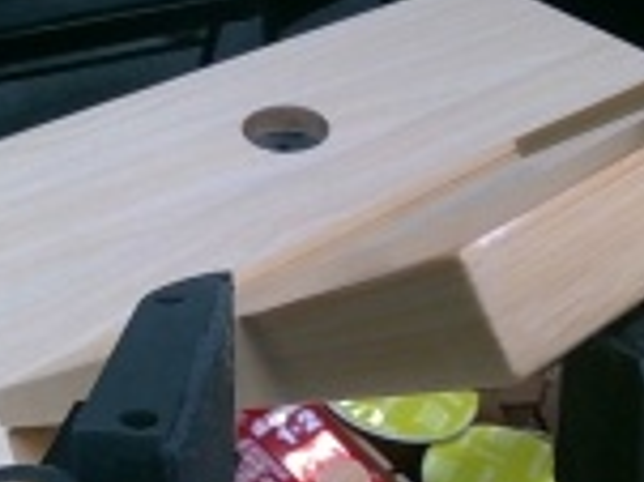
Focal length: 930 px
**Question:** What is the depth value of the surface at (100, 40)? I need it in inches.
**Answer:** 45.4 in

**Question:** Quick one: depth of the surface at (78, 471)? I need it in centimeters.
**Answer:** 7.2 cm

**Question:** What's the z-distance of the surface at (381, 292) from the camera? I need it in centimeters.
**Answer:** 8.8 cm

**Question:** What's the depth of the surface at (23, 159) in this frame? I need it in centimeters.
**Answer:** 50.3 cm

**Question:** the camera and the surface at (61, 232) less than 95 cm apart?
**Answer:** yes

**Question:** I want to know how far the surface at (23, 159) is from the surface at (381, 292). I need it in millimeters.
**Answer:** 451 mm

